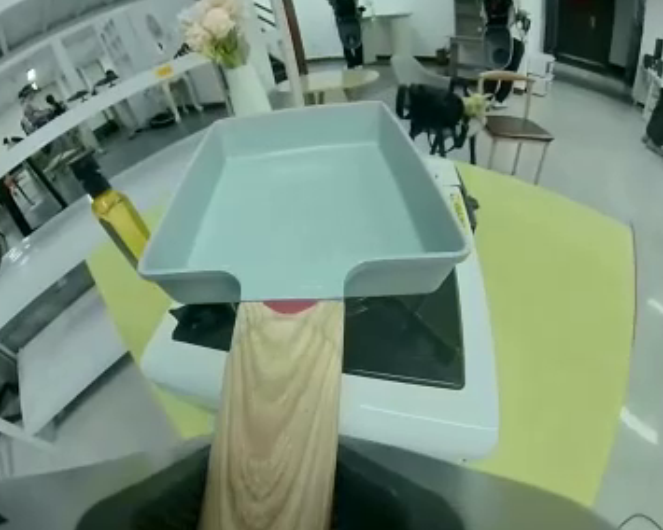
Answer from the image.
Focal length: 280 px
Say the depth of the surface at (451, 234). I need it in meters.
Maybe 0.132 m.
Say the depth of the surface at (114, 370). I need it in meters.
Maybe 1.051 m.
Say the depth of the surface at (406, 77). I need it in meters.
Maybe 1.453 m.
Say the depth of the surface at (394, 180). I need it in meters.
Maybe 0.177 m.
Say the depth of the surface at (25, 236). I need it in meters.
Maybe 1.516 m.
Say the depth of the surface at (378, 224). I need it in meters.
Maybe 0.157 m.
